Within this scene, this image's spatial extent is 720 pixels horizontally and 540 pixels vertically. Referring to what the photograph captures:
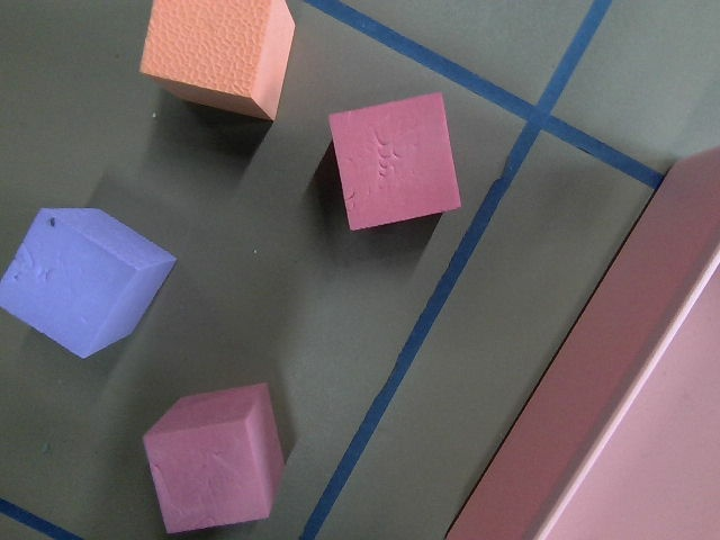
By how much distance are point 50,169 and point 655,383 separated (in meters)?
0.421

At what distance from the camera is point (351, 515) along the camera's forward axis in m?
0.358

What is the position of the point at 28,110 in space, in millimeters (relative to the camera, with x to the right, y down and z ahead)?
(-213, -101, 333)

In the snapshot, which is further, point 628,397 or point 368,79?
point 368,79

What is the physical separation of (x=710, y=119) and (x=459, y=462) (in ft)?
0.901

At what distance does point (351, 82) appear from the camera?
32.8cm

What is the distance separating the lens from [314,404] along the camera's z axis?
0.350 m

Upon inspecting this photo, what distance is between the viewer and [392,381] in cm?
34.7

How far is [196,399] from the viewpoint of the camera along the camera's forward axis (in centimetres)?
33.9

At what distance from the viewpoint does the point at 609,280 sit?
328mm

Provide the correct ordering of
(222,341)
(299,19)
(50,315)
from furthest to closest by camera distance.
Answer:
(222,341), (299,19), (50,315)

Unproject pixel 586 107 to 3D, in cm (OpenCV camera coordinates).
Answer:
(14.3, -10.1, 32.7)

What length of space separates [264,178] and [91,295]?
0.123m

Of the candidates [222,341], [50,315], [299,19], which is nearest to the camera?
[50,315]

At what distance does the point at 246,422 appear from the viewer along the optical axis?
293 mm

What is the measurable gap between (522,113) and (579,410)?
18.2 centimetres

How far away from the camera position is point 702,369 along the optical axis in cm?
34.2

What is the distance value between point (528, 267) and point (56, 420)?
0.334m

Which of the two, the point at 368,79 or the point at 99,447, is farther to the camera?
the point at 99,447

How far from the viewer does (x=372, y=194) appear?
0.909ft

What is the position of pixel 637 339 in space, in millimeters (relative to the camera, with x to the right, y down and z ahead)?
(139, 36, 259)

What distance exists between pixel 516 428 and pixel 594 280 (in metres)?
0.109

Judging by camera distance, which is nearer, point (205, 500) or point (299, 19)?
point (205, 500)
